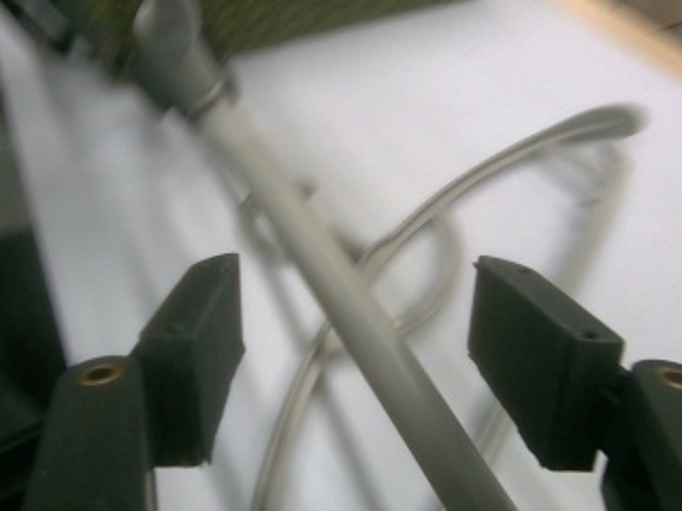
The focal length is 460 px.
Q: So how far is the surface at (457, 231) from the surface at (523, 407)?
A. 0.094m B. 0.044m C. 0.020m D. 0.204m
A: D
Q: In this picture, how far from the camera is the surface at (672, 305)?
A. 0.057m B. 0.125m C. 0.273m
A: C
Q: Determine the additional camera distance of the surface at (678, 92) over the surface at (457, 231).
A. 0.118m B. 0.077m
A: A
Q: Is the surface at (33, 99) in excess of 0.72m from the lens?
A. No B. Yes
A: A
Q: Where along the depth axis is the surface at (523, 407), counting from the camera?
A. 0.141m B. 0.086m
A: B
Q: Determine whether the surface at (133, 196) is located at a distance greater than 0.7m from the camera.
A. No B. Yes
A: A
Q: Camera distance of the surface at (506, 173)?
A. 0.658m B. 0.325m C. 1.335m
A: B
